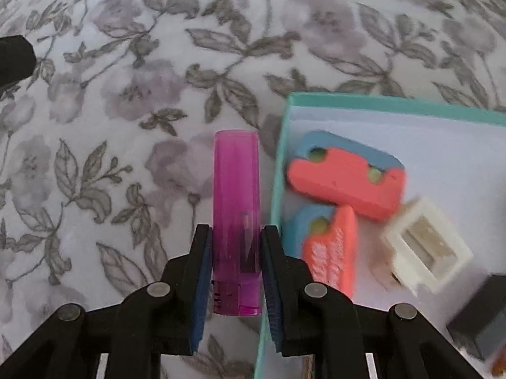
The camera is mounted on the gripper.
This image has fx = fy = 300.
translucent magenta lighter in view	Yes
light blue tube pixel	No light blue tube visible
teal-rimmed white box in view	Yes
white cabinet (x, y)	Not in the image
